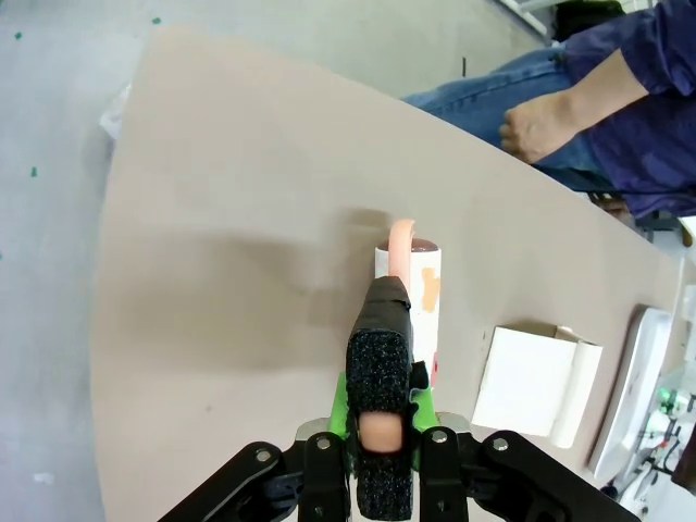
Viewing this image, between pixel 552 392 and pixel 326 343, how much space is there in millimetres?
237

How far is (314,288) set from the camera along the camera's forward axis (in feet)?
0.84

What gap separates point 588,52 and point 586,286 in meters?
0.31

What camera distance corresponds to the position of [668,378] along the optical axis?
161.3cm

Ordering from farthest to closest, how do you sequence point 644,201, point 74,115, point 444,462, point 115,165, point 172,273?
point 74,115, point 644,201, point 172,273, point 115,165, point 444,462

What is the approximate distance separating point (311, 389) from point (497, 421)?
0.21 m

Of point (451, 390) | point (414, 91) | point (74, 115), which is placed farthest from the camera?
point (414, 91)

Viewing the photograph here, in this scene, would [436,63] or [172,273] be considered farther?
[436,63]

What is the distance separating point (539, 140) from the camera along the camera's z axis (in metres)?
0.46

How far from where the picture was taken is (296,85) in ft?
0.75

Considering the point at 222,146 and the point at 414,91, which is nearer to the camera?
the point at 222,146

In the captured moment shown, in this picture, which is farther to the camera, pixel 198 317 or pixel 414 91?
pixel 414 91

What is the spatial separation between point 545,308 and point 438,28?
1377mm

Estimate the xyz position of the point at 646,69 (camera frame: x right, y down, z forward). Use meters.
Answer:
(0.325, -0.215, 0.302)

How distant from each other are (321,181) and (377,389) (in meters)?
0.16

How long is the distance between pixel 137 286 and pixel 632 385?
0.91 meters

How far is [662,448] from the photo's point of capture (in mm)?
1690

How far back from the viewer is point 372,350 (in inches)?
4.61

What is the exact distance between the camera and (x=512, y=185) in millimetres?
345

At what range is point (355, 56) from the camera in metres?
1.19

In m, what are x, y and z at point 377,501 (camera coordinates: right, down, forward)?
(0.010, 0.076, 0.112)

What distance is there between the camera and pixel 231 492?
0.263ft

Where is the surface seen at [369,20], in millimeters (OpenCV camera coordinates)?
(73, -860, 1192)
